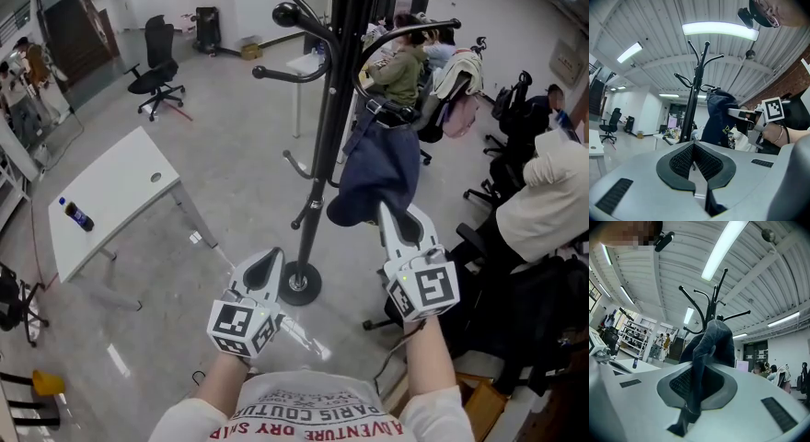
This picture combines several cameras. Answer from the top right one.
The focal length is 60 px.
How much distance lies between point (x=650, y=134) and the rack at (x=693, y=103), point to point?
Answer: ~4.34 metres
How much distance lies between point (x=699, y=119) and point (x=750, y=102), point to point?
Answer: ~3.15 metres
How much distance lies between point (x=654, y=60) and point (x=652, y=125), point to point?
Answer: ~3.44 metres
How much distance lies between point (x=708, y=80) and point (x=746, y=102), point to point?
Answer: ~2.11 metres
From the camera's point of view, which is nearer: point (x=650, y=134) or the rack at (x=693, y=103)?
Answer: The rack at (x=693, y=103) is nearer.
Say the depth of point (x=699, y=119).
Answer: It's 4.53 metres away.
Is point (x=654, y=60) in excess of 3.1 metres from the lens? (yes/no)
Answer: No.
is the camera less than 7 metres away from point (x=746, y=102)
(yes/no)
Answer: Yes.
